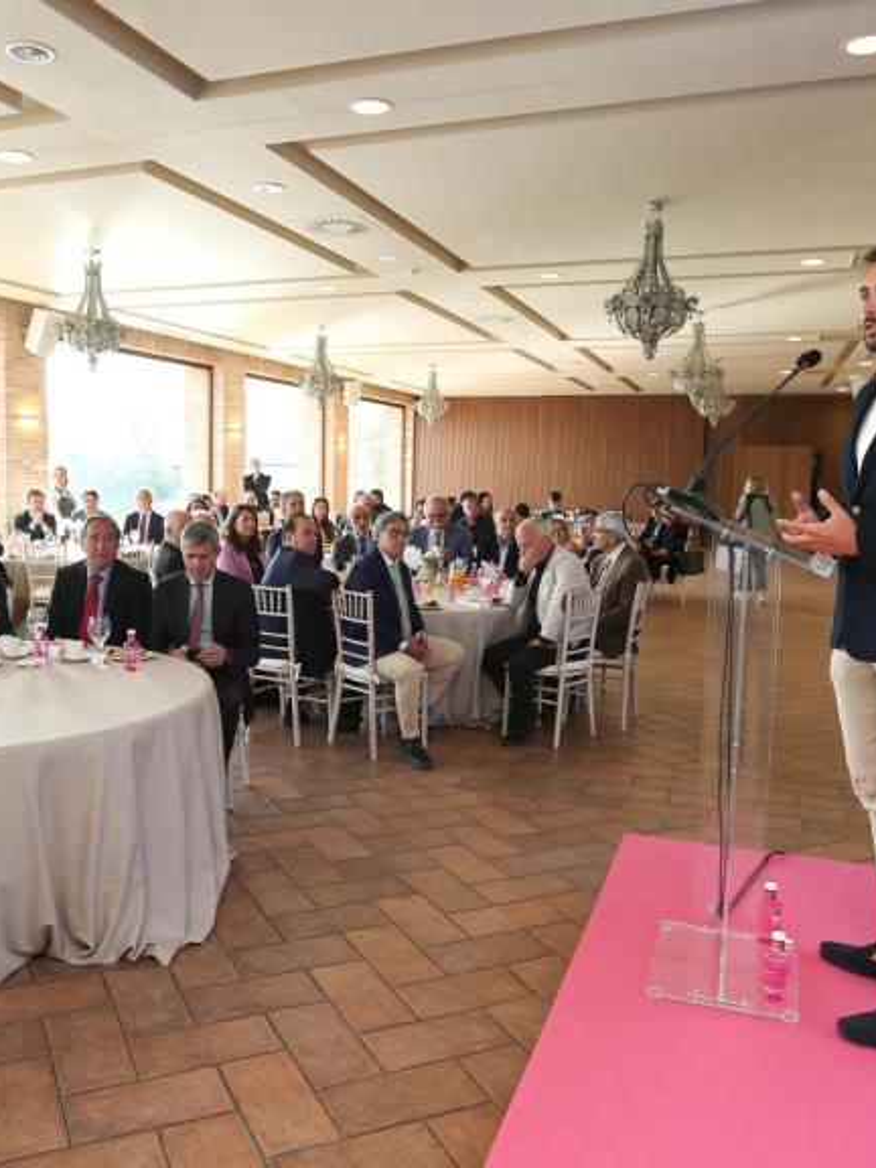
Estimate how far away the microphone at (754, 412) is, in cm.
198.9
